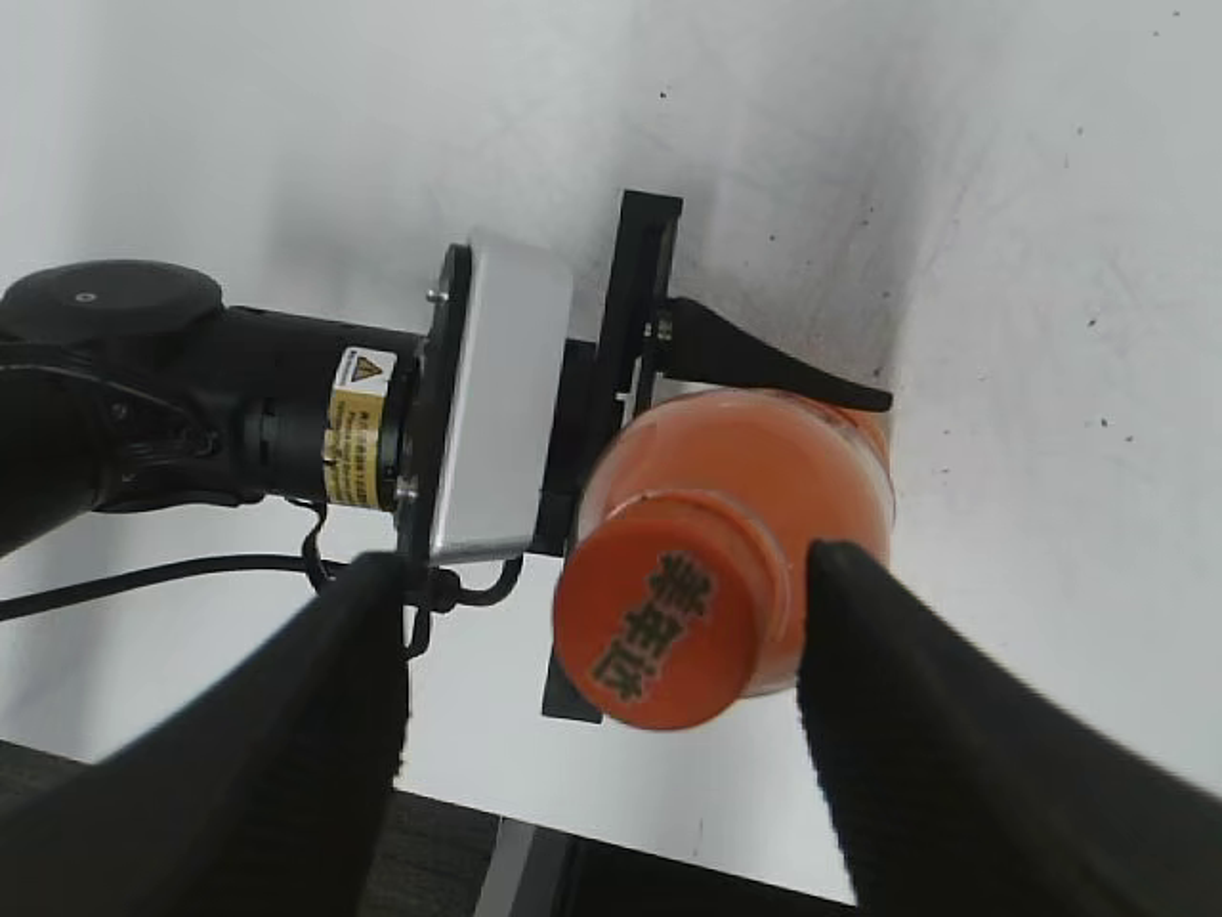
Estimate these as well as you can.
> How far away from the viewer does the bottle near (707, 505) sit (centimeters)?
It's roughly 13.8 cm from the lens.
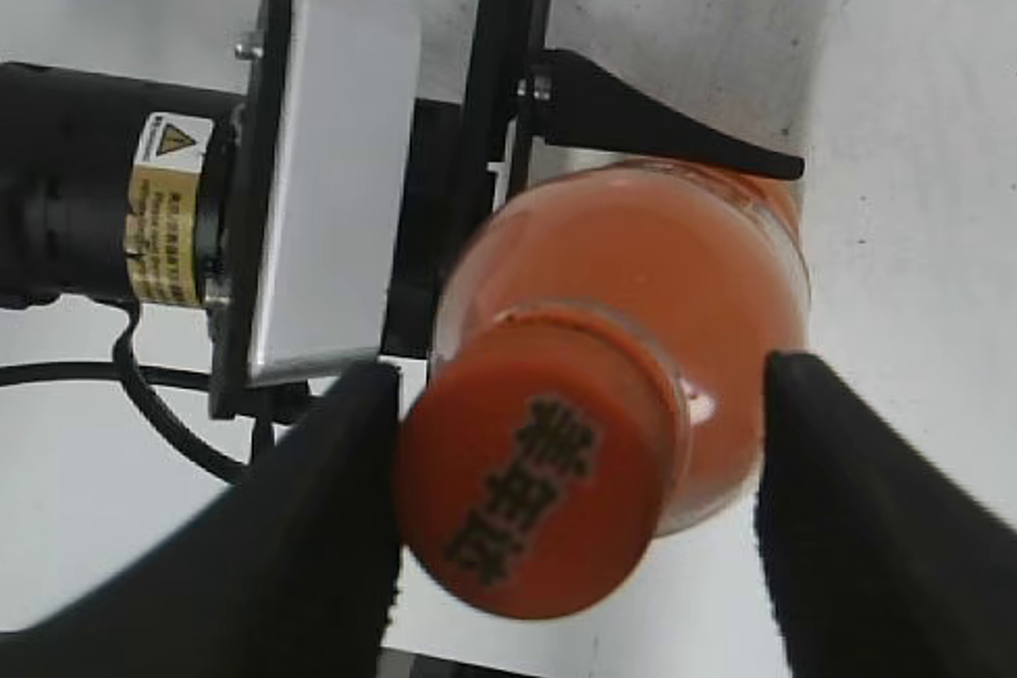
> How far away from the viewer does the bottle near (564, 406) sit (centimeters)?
It's roughly 10.8 cm from the lens.
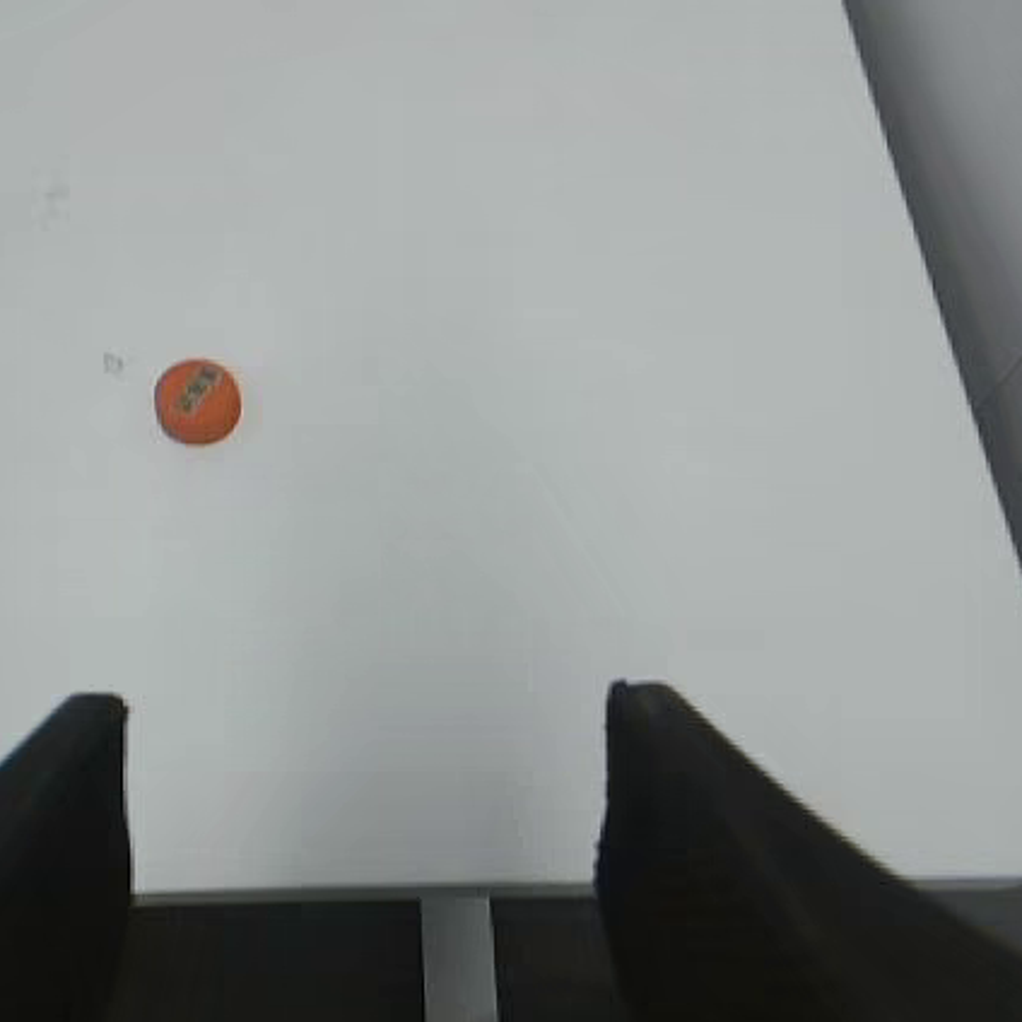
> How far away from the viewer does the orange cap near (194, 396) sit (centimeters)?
It's roughly 40.2 cm from the lens.
